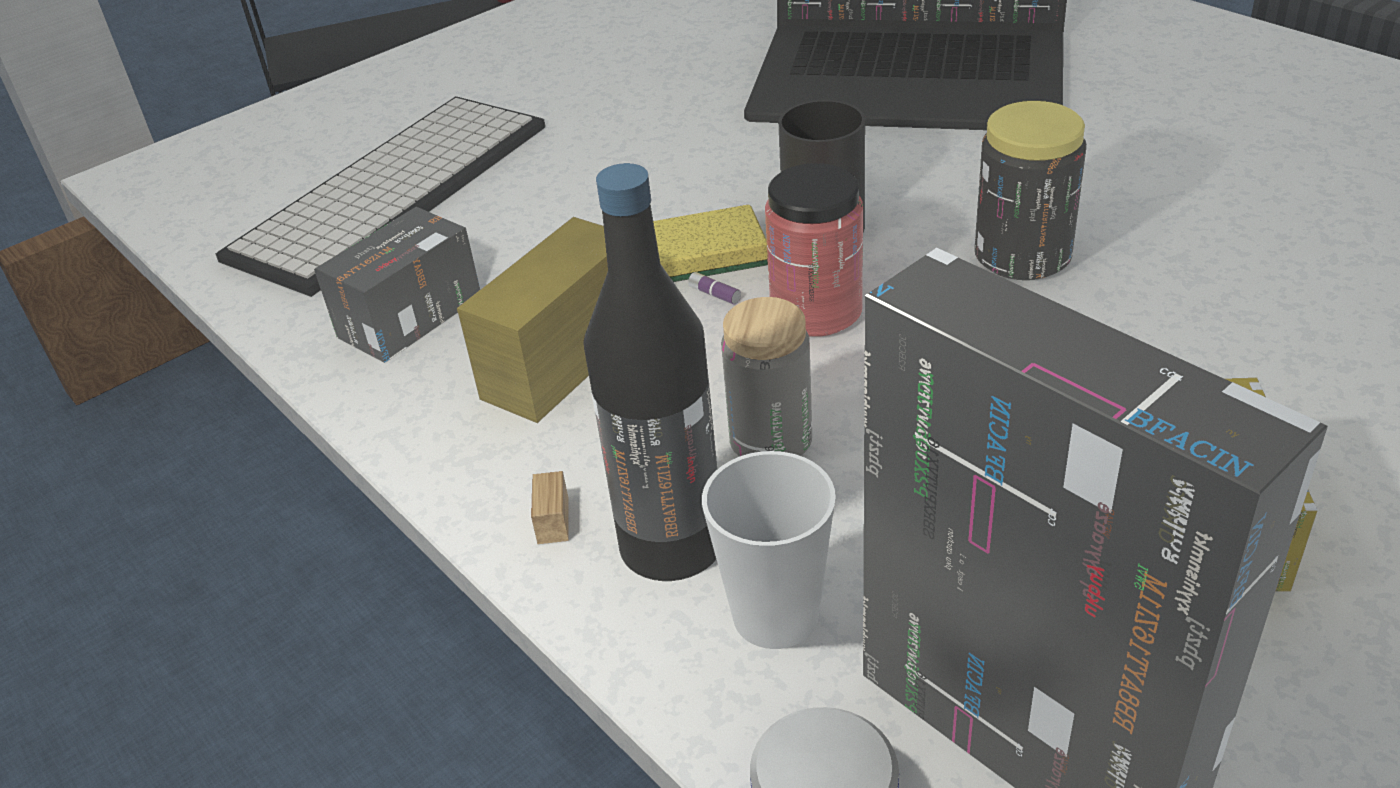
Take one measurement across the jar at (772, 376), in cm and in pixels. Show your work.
Physical size: about 6.2 cm
Edge pixels: (724, 378), (810, 375)
Size in the image = sqrt((810 - 724)^2 + (378 - 375)^2) = 86 px
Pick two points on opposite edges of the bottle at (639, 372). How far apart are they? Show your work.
Physical size: about 7.3 cm
Edge pixels: (589, 378), (706, 365)
Size in the image = sqrt((706 - 589)^2 + (378 - 365)^2) = 118 px
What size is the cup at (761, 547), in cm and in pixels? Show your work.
Physical size: about 12.7 cm
Edge pixels: (748, 641), (775, 451)
Size in the image = sqrt((775 - 748)^2 + (641 - 451)^2) = 192 px
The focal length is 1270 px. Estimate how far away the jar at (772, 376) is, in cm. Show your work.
Depth = focal length * physical size / size in the image = 1270 * 6.2 / 86 = 91.6 cm
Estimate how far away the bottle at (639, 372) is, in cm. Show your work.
Depth = focal length * physical size / size in the image = 1270 * 7.3 / 118 = 78.6 cm
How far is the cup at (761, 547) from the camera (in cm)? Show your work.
Depth = focal length * physical size / size in the image = 1270 * 12.7 / 192 = 84.0 cm
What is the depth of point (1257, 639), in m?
0.61
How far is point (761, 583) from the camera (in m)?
0.78
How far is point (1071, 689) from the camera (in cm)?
65.4
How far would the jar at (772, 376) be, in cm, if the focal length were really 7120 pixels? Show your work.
Depth = focal length * physical size / size in the image = 7120 * 6.2 / 86 = 513.3 cm
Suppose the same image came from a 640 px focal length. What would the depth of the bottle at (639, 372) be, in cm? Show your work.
Depth = focal length * physical size / size in the image = 640 * 7.3 / 118 = 39.6 cm
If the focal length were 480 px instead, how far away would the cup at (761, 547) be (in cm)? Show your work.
Depth = focal length * physical size / size in the image = 480 * 12.7 / 192 = 31.8 cm
